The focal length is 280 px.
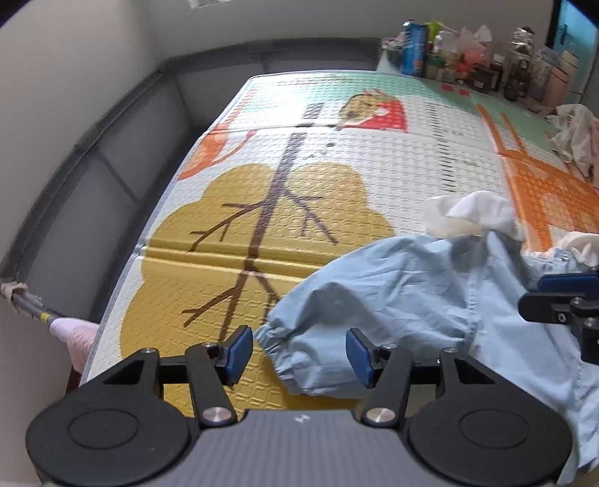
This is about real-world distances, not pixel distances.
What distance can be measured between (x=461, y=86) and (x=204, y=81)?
144.3 cm

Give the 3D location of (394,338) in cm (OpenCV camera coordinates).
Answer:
(7.1, 6.2, 20.7)

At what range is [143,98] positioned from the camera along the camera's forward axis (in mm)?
1201

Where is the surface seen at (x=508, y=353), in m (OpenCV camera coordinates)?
(0.164, 0.076, 0.171)

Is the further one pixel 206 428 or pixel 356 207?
pixel 356 207

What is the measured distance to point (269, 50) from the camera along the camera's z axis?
44.95 inches

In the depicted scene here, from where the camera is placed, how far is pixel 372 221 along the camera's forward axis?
341 mm

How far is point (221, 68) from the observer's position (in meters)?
1.272

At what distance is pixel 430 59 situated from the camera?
52.3 centimetres

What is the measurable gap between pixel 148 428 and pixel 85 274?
141.0cm

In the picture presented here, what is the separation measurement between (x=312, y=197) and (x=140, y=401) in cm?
34.2

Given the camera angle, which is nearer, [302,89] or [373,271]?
[373,271]

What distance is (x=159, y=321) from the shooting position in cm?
31.5

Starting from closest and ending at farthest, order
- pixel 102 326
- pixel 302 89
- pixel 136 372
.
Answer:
1. pixel 136 372
2. pixel 102 326
3. pixel 302 89

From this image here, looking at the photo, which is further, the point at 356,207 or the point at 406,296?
the point at 356,207

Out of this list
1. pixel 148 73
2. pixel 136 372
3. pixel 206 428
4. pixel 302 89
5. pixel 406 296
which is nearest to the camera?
pixel 206 428

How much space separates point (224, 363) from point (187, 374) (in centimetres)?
2.3

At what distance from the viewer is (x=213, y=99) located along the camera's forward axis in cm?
147.6

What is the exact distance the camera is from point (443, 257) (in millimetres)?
242

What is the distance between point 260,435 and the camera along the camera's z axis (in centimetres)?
5.5

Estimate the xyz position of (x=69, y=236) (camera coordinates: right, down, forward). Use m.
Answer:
(-1.044, -0.104, 0.903)

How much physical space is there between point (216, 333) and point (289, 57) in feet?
4.669

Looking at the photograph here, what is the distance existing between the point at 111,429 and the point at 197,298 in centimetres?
29.1
